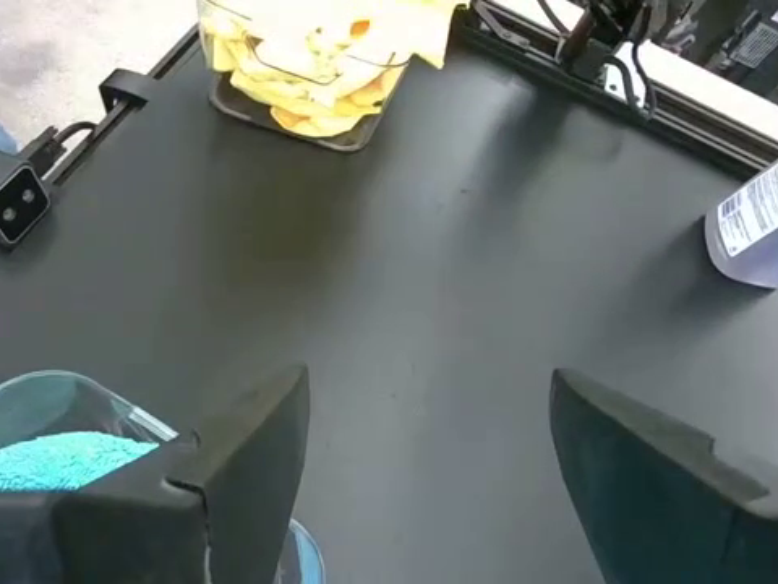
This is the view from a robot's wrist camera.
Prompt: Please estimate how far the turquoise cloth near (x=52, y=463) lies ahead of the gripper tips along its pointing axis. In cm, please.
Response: The approach-axis offset between the TCP and the turquoise cloth near (x=52, y=463) is 8.7 centimetres.

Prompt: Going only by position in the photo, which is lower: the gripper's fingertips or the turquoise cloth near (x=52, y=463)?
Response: The turquoise cloth near (x=52, y=463) is lower in the photo.

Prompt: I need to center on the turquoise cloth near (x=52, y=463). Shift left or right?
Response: Measured against the claw, the turquoise cloth near (x=52, y=463) lies left.

